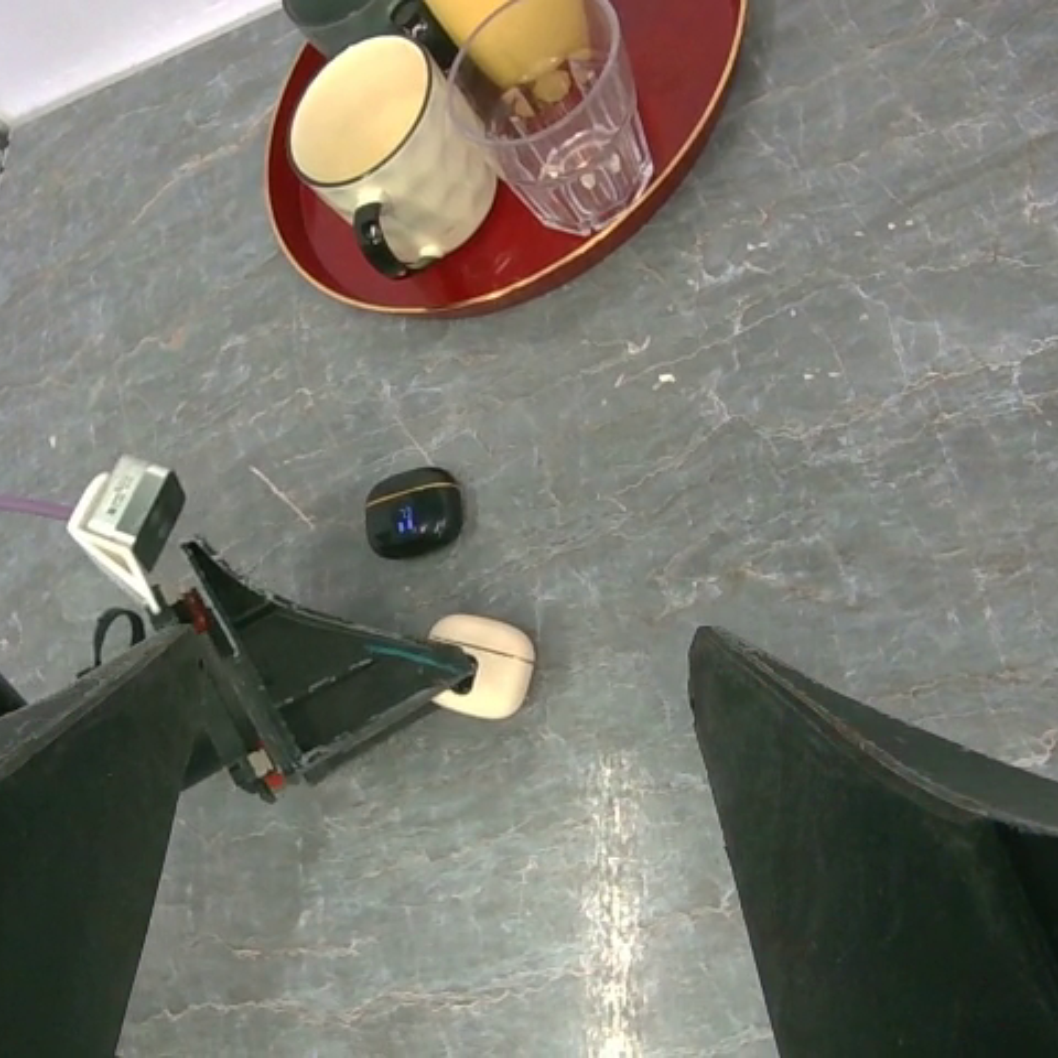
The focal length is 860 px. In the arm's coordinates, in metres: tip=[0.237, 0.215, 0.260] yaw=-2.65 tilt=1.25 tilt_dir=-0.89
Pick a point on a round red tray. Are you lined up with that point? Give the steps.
Round red tray: at (682, 42)
Where the gripper would land if lowered straight down: (737, 750)
Error right in the image ≈ 0.015 m (measured in the arm's xy plane; from this camera angle, the point appears left of the landing spot)
Error up in the image ≈ 0.362 m
Image right, in the arm's axes = (cos(yaw), sin(yaw)) = (cos(-2.65), sin(-2.65)) = (-0.882, -0.472)
Image up, in the arm's axes = (-sin(yaw), cos(yaw)) = (0.472, -0.882)
Move = error right × image right + error up × image up = 0.015 × (-0.882, -0.472) + 0.362 × (0.472, -0.882) = (0.158, -0.326) m
New position = tip + move = (0.237, 0.215) + (0.158, -0.326) = (0.395, -0.111) m
Length of the move = √(0.158² + (-0.326)²) = 0.362 m
Lined up (within 0.02 m)? 0.362 ≥ 0.02, so no
